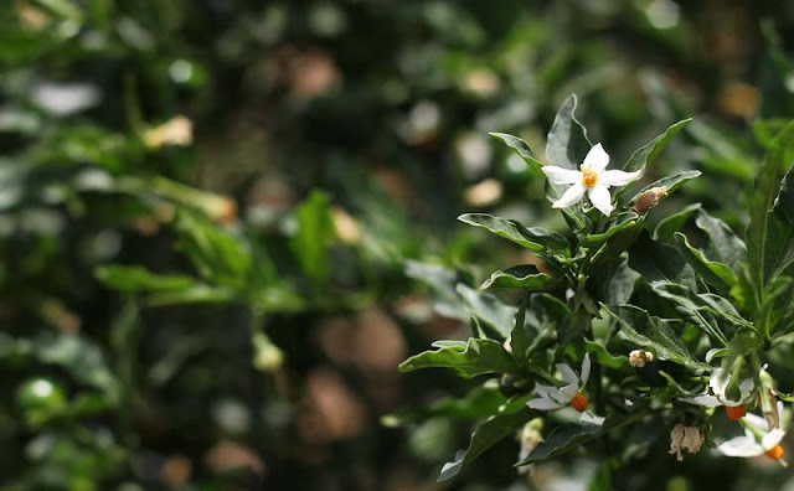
Subtracting the depth of the flower petal located at [741, 448] from that of point [228, 282] gives 105 millimetres.
The distance separating the white flower located at [588, 180] and point [228, 282] is roughly 137 millimetres.
Looking through the camera, the white flower located at [588, 180] is about 255 millimetres away.
